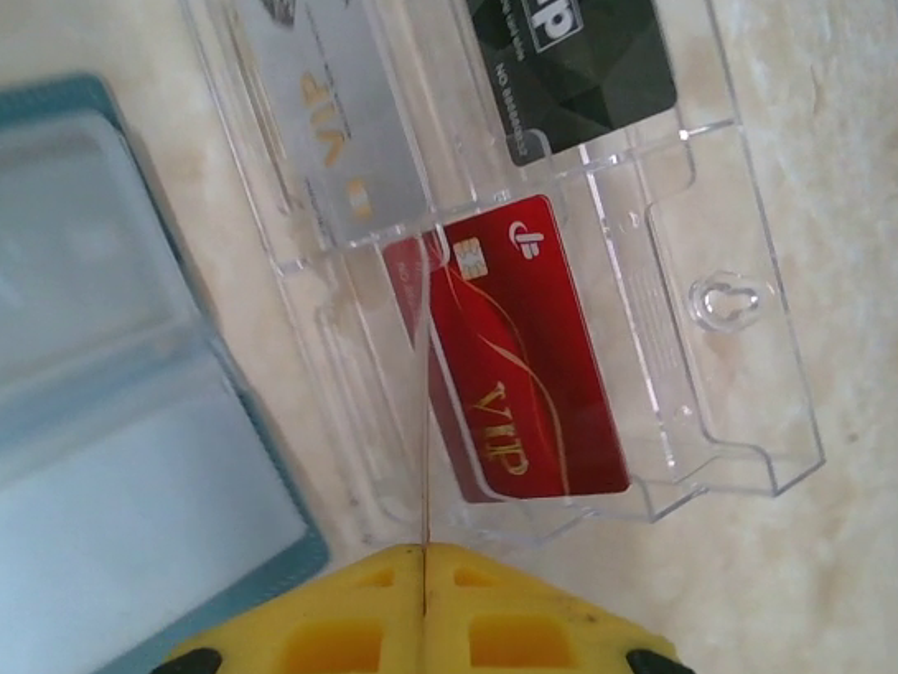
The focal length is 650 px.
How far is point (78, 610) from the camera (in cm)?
16.6
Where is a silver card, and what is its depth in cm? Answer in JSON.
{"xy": [332, 96], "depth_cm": 18.0}
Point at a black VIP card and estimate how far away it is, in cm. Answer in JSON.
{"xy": [562, 22], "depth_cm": 17.1}
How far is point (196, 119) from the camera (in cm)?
19.6
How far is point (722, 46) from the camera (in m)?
0.324
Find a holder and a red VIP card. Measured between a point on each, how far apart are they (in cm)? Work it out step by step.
Holder: at (43, 409), depth ≈ 16.4 cm
Red VIP card: at (529, 351), depth ≈ 18.2 cm
Offset across the image ≈ 12.8 cm
Depth offset = 18.2 − 16.4 = 1.8 cm
Total distance = √(offset across the image² + depth offset²) = √(12.8² + 1.8²) = 12.9 cm
